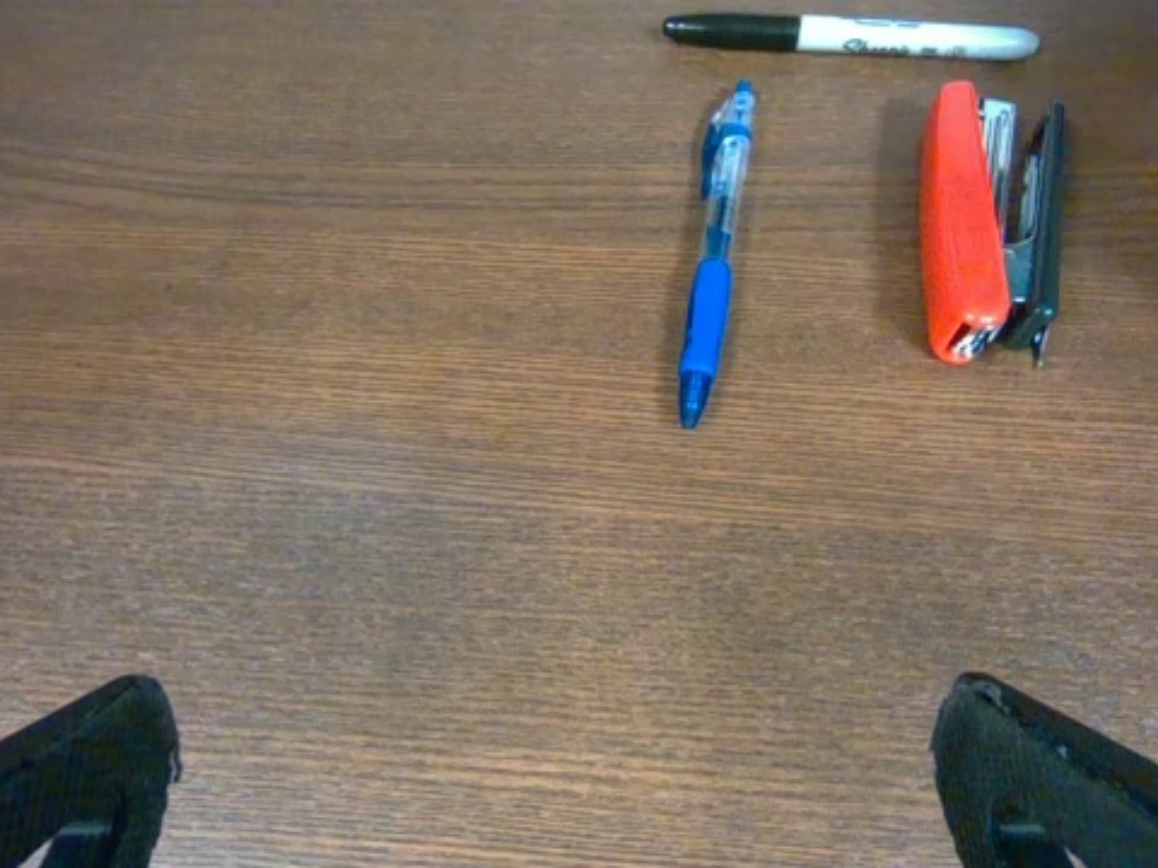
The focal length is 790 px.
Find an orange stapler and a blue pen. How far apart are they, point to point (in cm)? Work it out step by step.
Orange stapler: at (987, 244), depth ≈ 22.6 cm
Blue pen: at (724, 145), depth ≈ 26.8 cm
Offset in the image plane ≈ 8.1 cm
Depth offset = 26.8 - 22.6 = 4.2 cm
Distance = √(offset in the image plane² + depth offset²) = √(8.1² + 4.2²) = 9.1 cm
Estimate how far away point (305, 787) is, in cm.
18.9
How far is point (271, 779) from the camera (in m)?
0.190
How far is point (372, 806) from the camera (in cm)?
18.6
